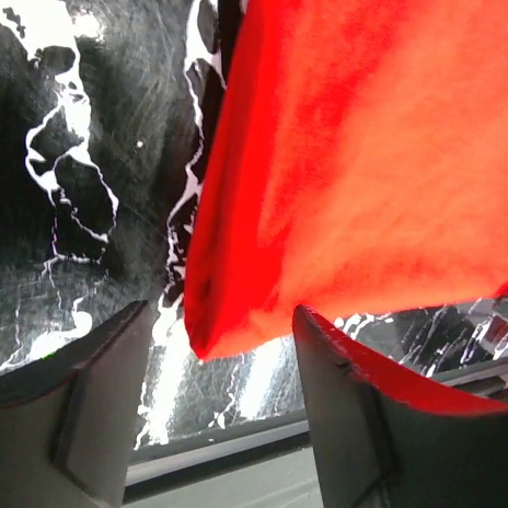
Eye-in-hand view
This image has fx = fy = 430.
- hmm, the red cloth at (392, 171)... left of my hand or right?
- right
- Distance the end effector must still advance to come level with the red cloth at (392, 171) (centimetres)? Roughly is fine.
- roughly 6 centimetres
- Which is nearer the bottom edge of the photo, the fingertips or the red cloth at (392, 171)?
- the fingertips
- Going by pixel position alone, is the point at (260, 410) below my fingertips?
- yes
